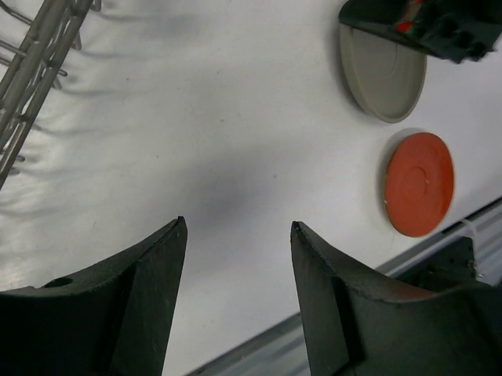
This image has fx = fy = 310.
**Give the lateral move that would center the gripper on the pale grey-beige plate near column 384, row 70.**
right: 13.9 cm

**Fingertips to the dish rack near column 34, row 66, what's the distance?**
about 10.6 cm

**How far past the fingertips, in the pointing direction, is the pale grey-beige plate?**
about 20.9 cm

